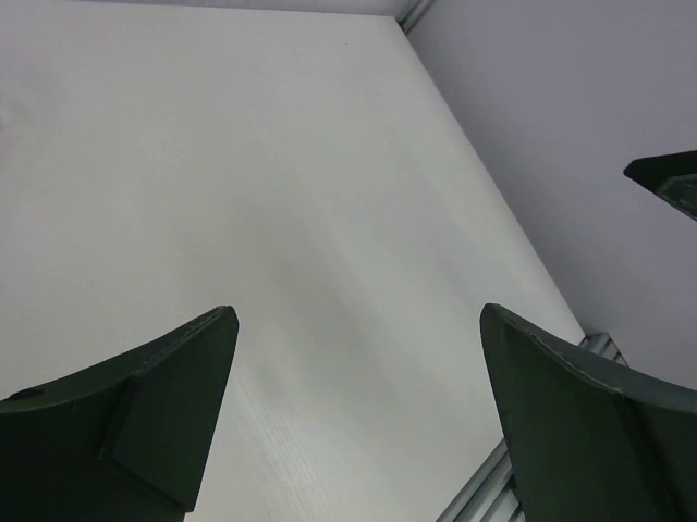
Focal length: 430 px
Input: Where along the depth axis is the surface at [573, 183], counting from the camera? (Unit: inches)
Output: ~29.4 inches.
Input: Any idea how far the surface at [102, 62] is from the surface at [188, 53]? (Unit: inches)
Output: ~4.1 inches.
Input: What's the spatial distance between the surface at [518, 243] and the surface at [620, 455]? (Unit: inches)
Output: ~29.1 inches.
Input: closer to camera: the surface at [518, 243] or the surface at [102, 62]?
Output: The surface at [102, 62].
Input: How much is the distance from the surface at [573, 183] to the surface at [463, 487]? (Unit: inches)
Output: ~21.3 inches.
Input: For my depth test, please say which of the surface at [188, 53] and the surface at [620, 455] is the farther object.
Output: The surface at [188, 53].
